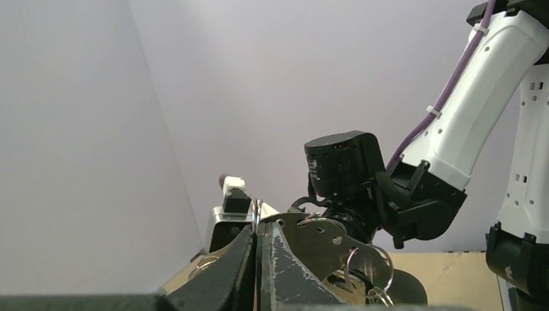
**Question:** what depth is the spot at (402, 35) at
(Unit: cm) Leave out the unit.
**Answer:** 69.0

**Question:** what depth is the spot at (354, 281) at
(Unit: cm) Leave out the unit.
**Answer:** 15.3

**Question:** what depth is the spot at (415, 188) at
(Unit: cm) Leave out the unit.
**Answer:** 34.5

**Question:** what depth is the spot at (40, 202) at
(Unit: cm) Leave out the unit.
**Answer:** 68.6

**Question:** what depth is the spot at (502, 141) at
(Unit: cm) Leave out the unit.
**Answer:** 66.4

